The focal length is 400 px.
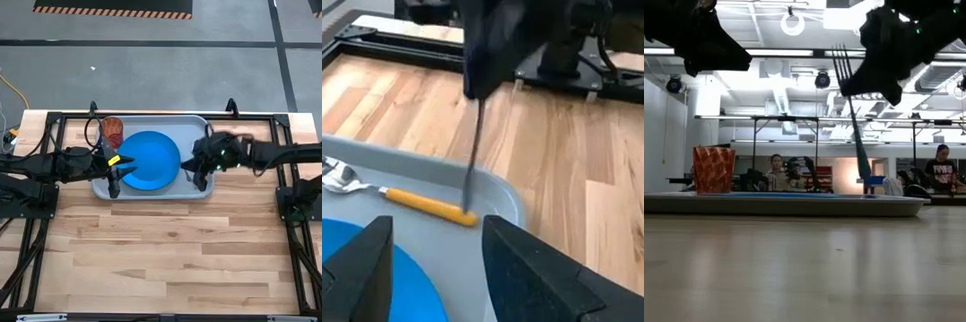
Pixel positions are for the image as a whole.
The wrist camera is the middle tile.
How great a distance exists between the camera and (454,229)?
0.400 meters

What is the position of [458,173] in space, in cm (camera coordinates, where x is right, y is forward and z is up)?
(-2.8, 43.4, -1.3)

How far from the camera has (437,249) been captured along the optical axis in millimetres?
377

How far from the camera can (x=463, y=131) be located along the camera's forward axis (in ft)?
1.763

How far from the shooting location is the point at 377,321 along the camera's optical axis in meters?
0.076

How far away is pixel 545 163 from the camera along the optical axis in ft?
1.660

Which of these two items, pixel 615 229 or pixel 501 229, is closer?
pixel 501 229

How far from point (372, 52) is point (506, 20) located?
47.7 cm

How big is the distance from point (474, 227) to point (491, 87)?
19.1 centimetres

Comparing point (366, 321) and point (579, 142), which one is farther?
point (579, 142)

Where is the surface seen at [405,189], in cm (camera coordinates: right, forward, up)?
(-8.5, 42.9, -3.1)

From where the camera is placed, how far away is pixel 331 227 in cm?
36.4

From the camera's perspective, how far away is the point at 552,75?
64.3 cm

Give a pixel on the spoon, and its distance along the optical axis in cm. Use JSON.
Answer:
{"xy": [380, 191], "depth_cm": 41.9}

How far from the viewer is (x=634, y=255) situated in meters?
0.412

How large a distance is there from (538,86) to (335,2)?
10.697 feet

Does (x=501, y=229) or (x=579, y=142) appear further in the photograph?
(x=579, y=142)

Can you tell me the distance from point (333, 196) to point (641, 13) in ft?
1.053
